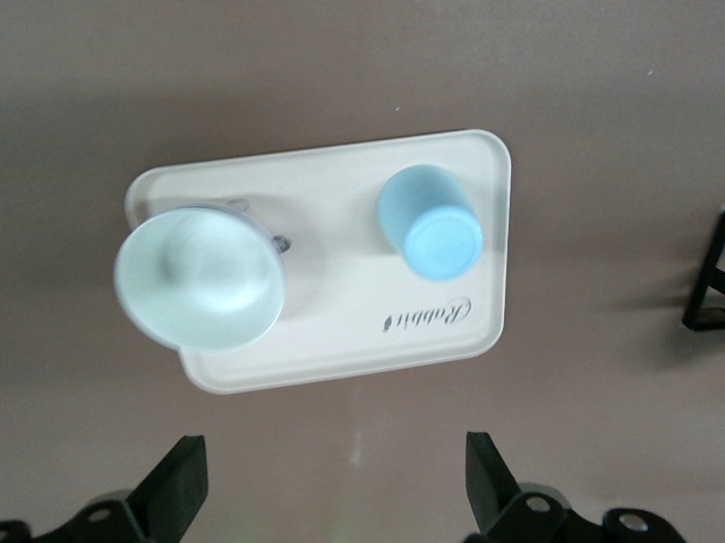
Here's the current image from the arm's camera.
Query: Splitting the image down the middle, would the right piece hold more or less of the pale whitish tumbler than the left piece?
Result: less
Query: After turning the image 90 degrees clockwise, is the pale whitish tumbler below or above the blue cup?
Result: above
